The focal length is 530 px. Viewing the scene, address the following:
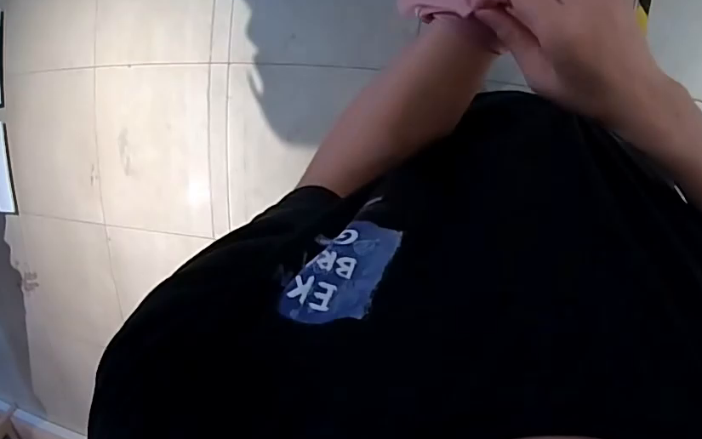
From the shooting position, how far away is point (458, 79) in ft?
1.301

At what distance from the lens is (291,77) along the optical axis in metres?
1.448

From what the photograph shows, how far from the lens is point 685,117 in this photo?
0.304m

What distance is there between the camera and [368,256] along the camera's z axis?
26.4 centimetres

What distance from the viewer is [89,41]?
1.533m

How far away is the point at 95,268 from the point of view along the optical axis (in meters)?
1.846

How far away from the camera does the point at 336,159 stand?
0.399 m

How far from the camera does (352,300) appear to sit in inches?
9.31
